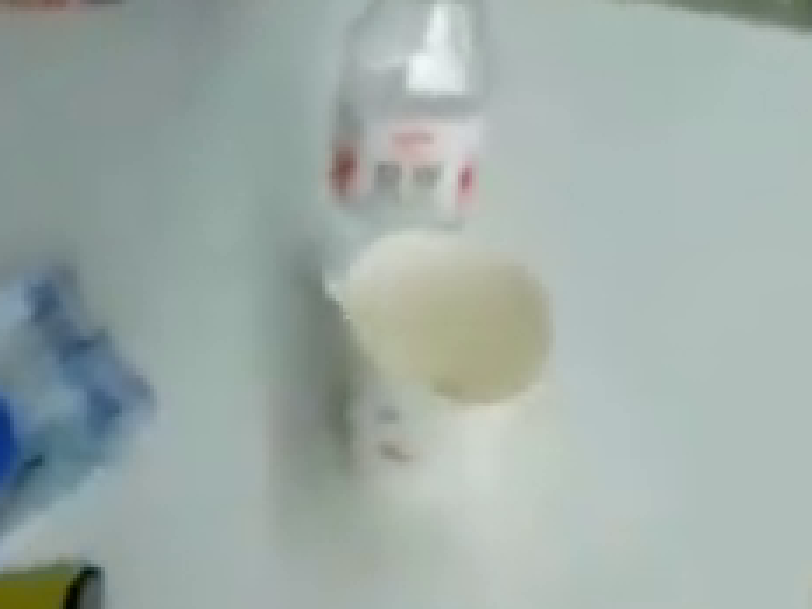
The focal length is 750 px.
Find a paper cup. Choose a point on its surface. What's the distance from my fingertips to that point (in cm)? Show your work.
Where the fingertips would meet: at (510, 560), depth ≈ 12.8 cm
Paper cup: at (446, 313), depth ≈ 26.5 cm
Forward = object depth − fingertip depth = 26.5 − 12.8 = 13.7 cm
Right of the fingertips ≈ -1.2 cm
Down from the fingertips ≈ -3.5 cm
Distance = √(forward² + right² + down²) = √(13.7² + (-1.2)² + (-3.5)²) = 14.2 cm
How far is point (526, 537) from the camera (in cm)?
26.3
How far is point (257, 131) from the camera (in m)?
0.414
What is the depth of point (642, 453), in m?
0.300
